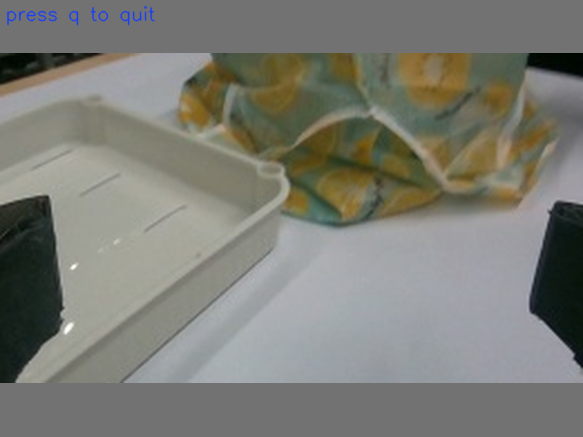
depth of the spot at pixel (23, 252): 77 mm.
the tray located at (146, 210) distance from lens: 307 mm.
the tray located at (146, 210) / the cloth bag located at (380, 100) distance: 163 mm.
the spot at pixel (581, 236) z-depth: 82 mm.
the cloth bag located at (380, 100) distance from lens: 301 mm.
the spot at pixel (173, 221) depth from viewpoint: 300 mm.
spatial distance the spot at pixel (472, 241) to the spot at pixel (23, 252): 278 mm.
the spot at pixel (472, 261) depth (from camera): 294 mm.
